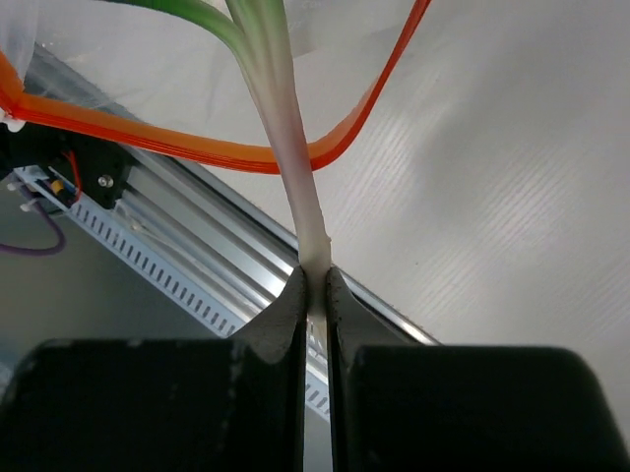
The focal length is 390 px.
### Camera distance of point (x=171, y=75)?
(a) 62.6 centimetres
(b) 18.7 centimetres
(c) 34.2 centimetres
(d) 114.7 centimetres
(c)

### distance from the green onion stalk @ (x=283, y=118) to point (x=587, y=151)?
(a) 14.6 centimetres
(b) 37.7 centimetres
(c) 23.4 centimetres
(c)

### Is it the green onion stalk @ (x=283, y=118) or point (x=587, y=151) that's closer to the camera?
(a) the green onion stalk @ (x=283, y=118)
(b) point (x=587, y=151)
(a)

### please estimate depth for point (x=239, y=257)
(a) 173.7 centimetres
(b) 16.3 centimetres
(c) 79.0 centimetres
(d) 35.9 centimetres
(d)

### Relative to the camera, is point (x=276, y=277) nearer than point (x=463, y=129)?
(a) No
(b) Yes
(a)

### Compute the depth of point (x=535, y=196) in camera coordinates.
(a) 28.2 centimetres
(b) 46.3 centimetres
(a)

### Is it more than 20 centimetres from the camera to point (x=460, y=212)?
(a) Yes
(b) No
(a)

